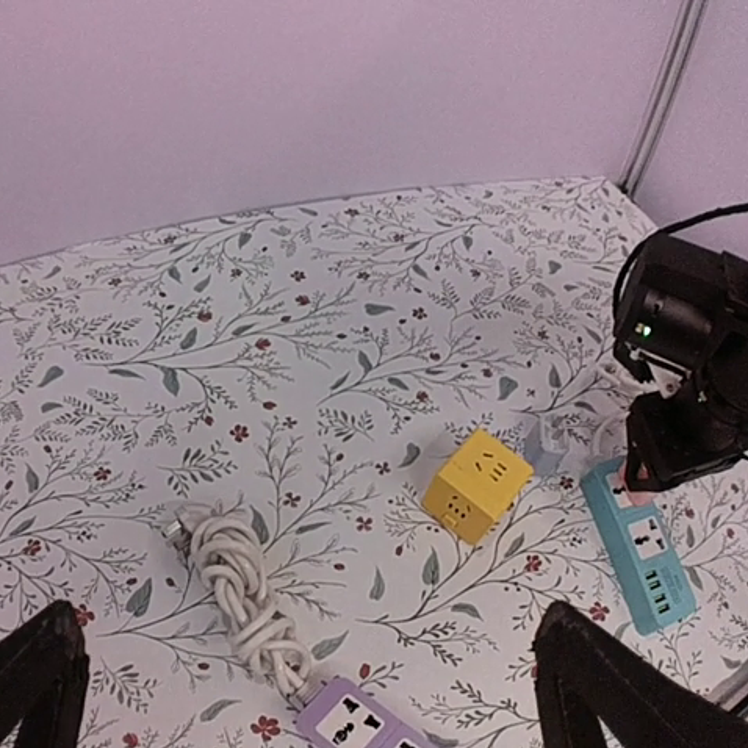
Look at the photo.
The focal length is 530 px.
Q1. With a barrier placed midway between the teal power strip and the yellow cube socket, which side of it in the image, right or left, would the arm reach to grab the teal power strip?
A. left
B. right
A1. B.

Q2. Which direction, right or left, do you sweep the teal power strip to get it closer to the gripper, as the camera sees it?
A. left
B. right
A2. A.

